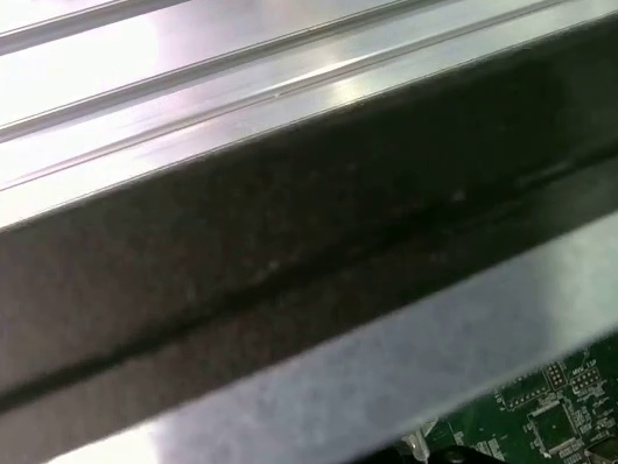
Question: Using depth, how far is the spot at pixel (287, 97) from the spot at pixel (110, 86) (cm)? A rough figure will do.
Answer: 8 centimeters

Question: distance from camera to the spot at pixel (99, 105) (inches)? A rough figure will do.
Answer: 8 inches

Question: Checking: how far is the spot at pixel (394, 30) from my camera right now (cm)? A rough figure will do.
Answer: 21 centimeters

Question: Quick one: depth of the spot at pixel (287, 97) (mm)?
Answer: 205 millimeters

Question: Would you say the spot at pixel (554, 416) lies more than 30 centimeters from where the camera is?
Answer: No

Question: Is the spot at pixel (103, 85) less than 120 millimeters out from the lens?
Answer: No

